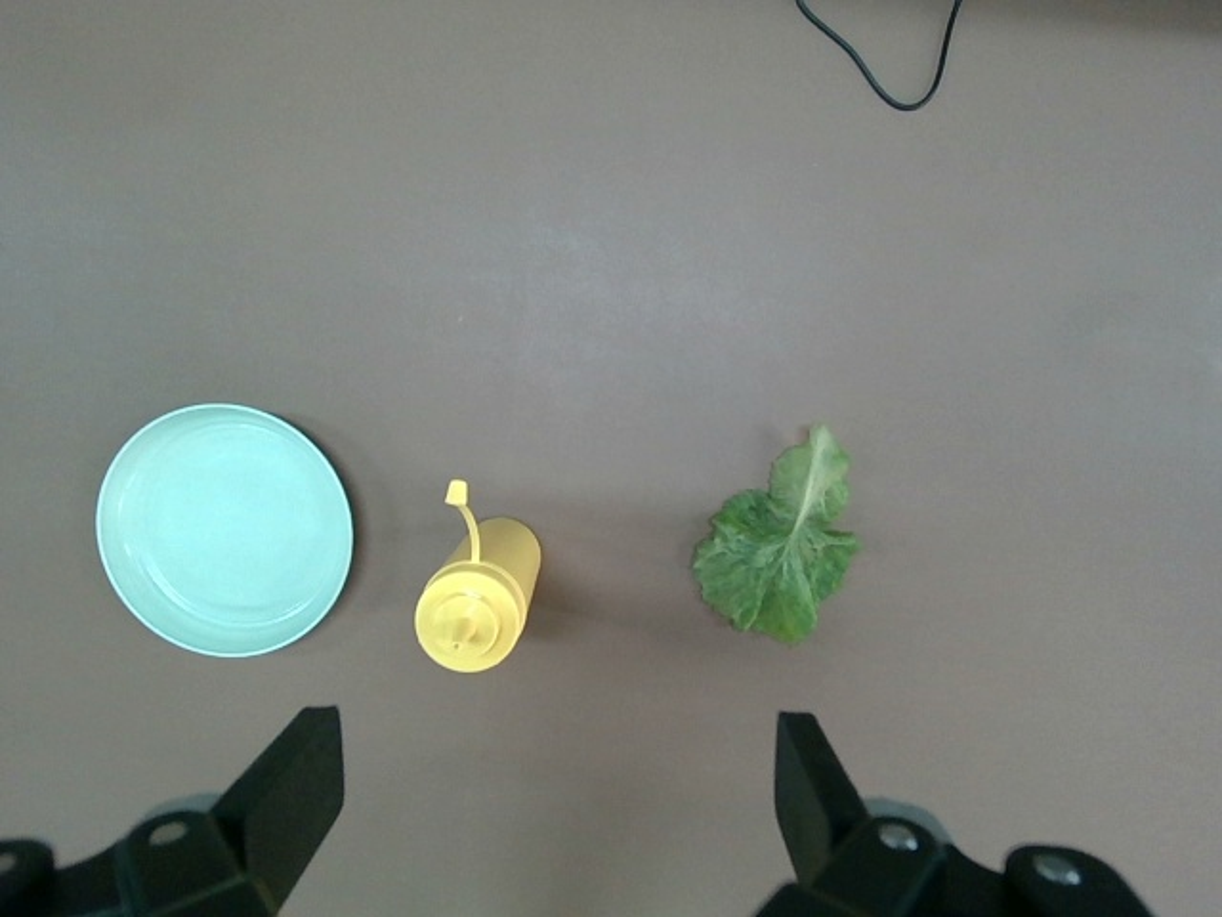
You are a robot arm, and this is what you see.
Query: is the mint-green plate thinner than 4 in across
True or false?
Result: False
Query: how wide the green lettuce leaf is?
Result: 4.2 in
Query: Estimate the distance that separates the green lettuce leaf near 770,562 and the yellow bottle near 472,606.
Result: 10.0 in
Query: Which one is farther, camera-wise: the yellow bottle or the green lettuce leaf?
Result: The green lettuce leaf
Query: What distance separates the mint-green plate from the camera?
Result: 22.8 in
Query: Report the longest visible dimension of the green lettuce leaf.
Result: 6.4 in
